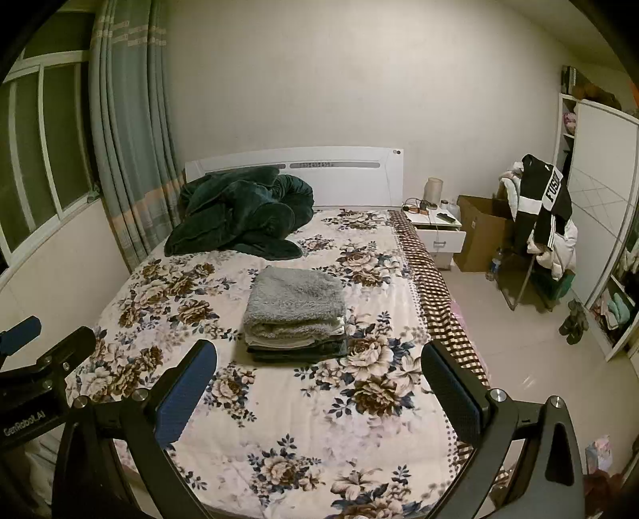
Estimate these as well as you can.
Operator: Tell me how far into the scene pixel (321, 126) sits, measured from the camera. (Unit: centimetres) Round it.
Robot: The depth is 179 cm.
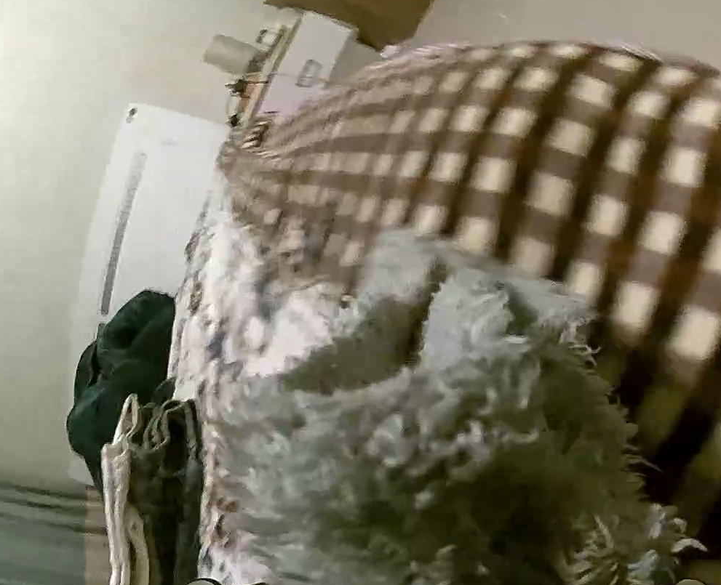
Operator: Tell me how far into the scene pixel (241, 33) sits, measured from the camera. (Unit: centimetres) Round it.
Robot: The depth is 178 cm.
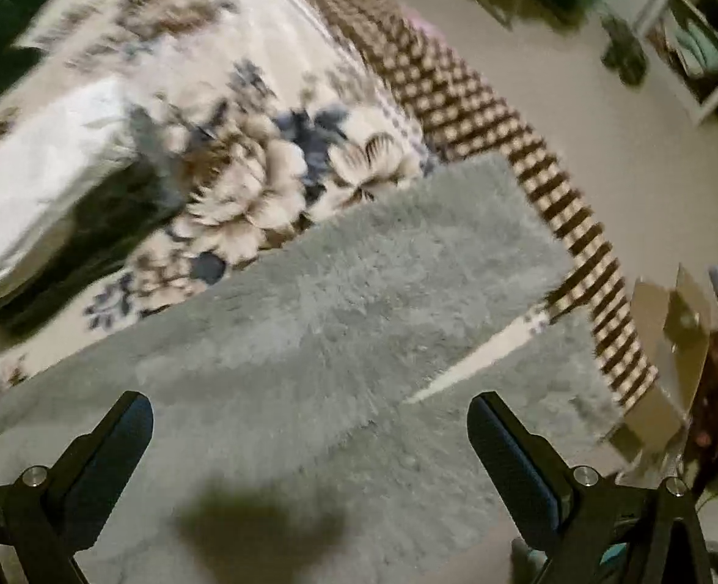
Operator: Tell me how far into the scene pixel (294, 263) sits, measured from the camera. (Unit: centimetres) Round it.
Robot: The depth is 47 cm.
